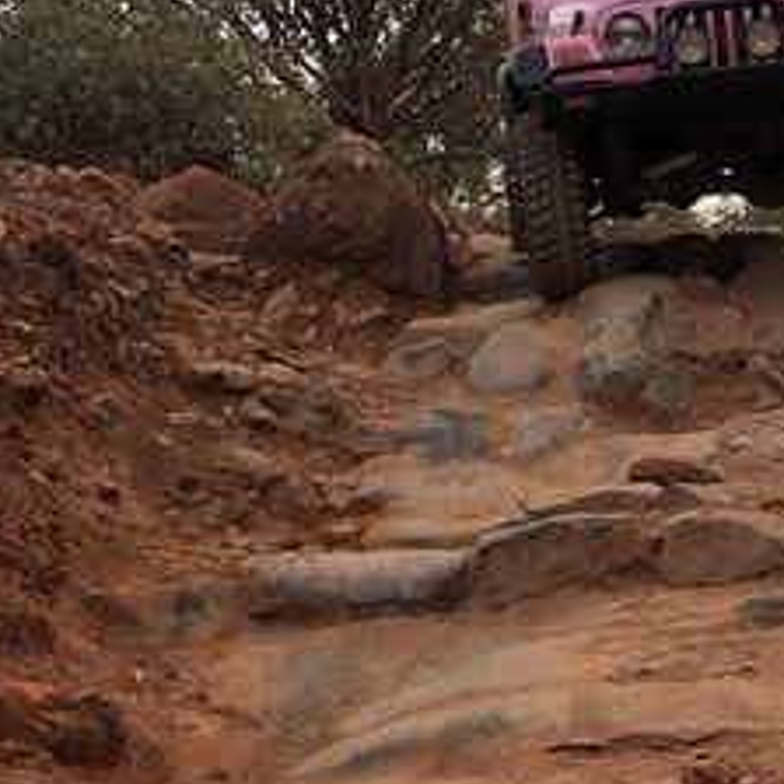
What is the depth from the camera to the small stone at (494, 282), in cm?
997.7
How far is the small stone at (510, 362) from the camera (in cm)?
830.5
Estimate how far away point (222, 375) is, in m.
7.770
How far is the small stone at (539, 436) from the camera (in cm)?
748.0
